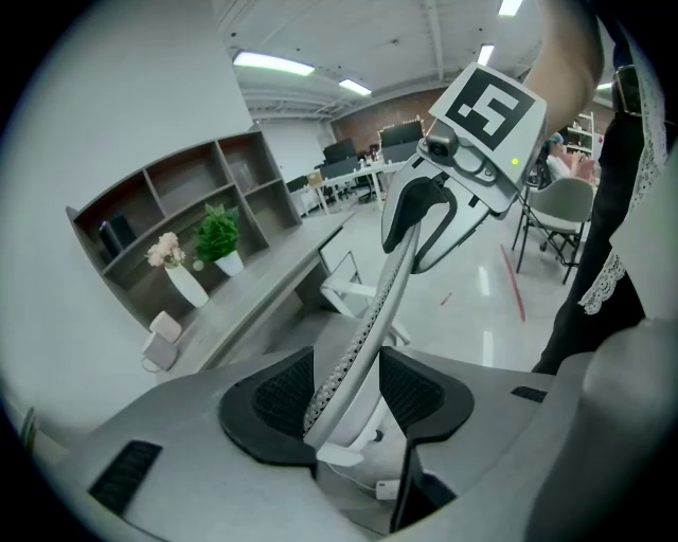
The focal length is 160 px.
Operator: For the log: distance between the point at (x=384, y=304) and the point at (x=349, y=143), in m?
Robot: 2.991 metres.
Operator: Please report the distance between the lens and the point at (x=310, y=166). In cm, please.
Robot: 413.4 centimetres.
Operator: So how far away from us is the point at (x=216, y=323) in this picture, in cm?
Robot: 38.5 centimetres.
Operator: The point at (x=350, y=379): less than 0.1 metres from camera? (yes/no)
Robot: Yes.
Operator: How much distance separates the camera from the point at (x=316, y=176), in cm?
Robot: 278.4 centimetres.
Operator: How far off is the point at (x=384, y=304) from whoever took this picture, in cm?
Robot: 11.8 centimetres.
